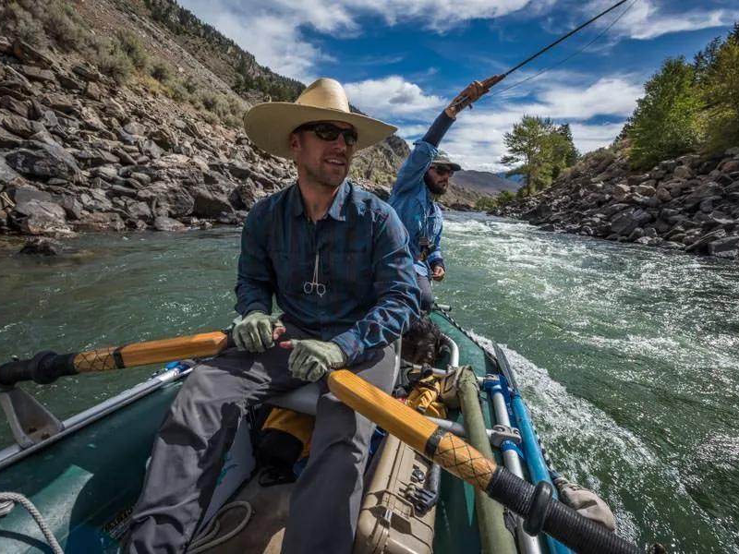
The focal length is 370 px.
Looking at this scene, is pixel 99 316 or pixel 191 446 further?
pixel 99 316

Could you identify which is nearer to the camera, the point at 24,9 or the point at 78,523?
the point at 78,523

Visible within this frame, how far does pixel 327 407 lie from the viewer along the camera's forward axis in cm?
183

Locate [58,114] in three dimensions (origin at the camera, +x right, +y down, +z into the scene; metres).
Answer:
(-14.01, -7.34, 16.19)

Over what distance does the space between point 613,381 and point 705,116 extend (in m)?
35.4

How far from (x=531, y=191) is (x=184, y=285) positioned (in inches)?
2267

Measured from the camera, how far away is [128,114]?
68.6 ft

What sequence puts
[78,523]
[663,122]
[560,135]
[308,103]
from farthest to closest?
[560,135], [663,122], [308,103], [78,523]

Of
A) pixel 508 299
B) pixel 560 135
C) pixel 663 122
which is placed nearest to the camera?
pixel 508 299

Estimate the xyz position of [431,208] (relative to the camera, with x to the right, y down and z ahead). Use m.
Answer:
(0.82, -0.91, 4.88)

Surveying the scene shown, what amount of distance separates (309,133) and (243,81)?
73450 millimetres

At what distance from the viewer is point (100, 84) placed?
850 inches

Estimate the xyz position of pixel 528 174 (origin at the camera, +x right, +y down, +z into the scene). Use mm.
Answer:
(24557, -15776, 57092)

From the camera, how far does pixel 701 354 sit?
5.97 metres

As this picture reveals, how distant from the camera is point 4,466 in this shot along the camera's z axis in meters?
1.70

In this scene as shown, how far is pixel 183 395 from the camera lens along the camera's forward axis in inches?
69.7

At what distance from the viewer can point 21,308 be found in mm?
6007

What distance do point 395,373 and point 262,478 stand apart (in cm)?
98

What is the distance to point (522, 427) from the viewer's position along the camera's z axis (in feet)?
8.08

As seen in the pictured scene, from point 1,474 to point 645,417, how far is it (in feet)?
18.4

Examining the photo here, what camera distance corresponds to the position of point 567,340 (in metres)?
6.39

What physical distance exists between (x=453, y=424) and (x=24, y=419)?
8.00ft

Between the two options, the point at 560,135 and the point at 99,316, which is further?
the point at 560,135
